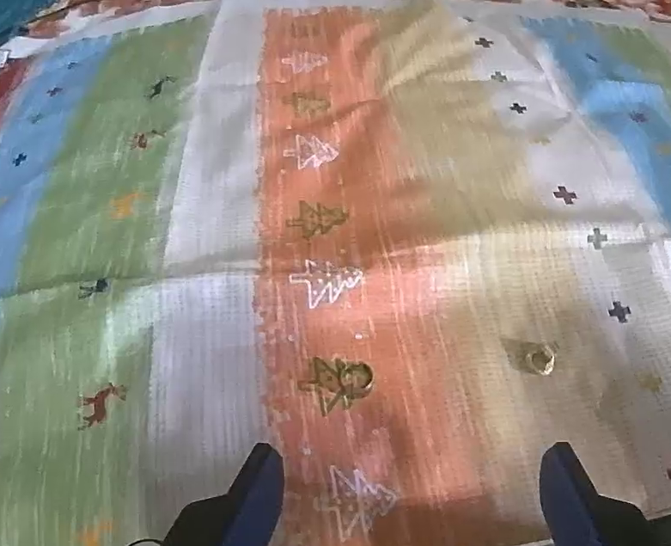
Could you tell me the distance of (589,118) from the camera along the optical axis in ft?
1.465

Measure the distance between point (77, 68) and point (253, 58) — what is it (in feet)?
0.692

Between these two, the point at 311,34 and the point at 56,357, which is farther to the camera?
the point at 311,34

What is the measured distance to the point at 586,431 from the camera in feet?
0.882

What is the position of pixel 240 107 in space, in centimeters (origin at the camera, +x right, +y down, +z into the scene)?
(-8.6, -14.6, 44.5)

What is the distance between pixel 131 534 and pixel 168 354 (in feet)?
0.346

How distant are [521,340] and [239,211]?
0.211 m

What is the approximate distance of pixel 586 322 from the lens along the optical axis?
31.3 cm

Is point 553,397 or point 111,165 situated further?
point 111,165

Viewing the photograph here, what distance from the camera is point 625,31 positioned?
593 millimetres

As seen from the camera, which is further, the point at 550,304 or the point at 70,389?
the point at 550,304

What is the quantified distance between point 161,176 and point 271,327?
16.8 cm

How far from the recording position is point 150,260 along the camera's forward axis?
1.115 ft

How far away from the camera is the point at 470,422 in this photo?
0.903ft

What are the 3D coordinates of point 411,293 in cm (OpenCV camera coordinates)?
(4.6, 1.3, 32.2)

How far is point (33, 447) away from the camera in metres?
0.261

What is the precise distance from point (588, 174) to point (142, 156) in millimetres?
365

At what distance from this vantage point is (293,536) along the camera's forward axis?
0.231 m

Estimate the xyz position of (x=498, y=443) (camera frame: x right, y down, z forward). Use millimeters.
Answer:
(88, 92, 267)

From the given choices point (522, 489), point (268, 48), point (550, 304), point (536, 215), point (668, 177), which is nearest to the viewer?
point (522, 489)

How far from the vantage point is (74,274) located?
13.27 inches

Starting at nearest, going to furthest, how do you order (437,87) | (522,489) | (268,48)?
1. (522,489)
2. (437,87)
3. (268,48)

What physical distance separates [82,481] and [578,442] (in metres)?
0.280
